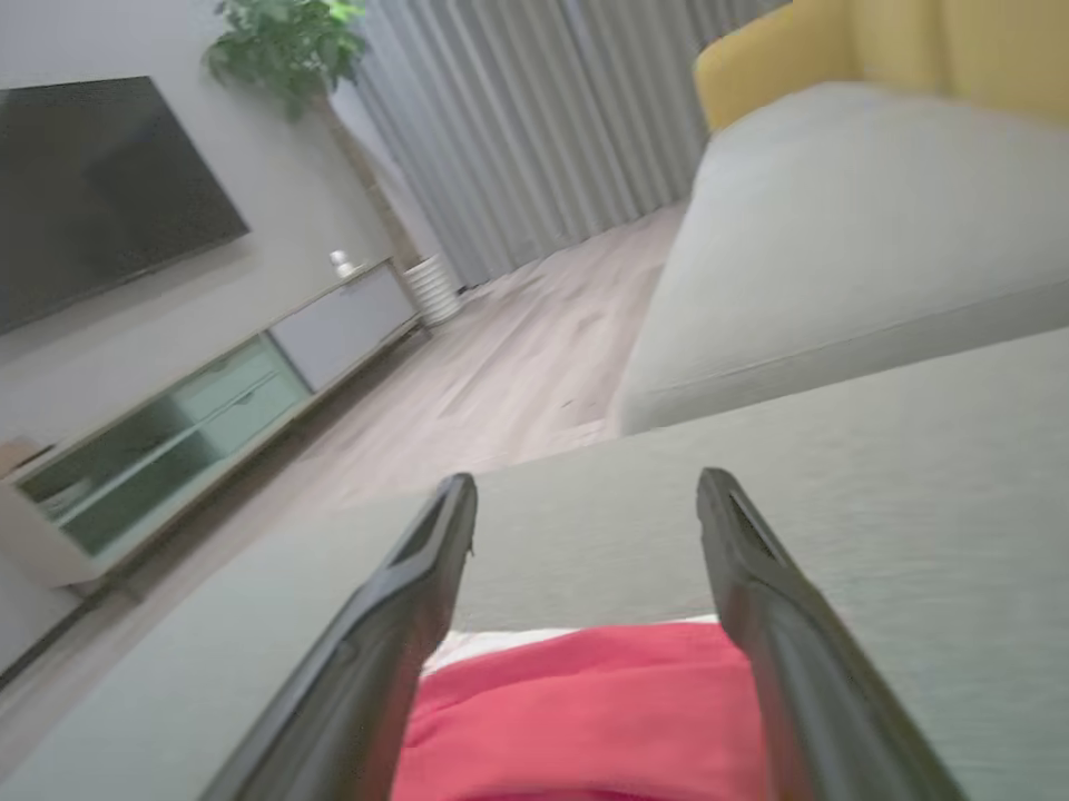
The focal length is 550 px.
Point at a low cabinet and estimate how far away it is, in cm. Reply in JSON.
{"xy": [179, 445], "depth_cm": 185.8}
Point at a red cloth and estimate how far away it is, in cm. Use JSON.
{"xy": [590, 713], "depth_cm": 14.8}
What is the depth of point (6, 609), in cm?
159.5
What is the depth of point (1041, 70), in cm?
73.6
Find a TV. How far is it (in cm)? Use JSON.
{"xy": [33, 189], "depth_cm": 175.9}
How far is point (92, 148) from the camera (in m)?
1.953
